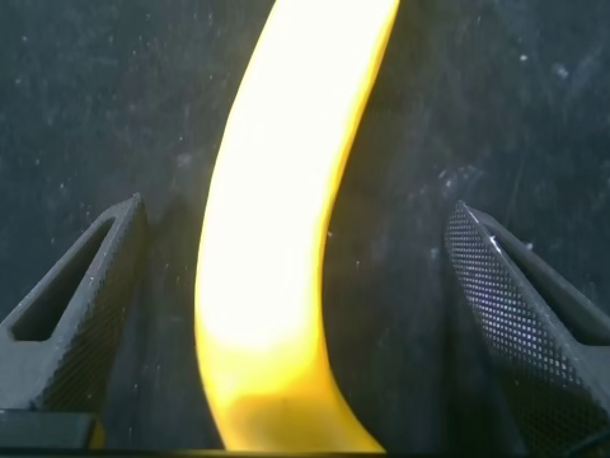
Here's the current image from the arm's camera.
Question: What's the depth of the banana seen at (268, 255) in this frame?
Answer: It's about 9.9 centimetres away.

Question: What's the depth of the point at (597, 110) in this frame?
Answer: It's about 12.9 centimetres away.

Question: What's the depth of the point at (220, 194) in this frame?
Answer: It's about 10.2 centimetres away.

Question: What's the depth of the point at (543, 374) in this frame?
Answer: It's about 8.6 centimetres away.

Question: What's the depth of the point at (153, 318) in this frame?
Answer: It's about 12.4 centimetres away.

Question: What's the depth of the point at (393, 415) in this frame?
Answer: It's about 12.6 centimetres away.

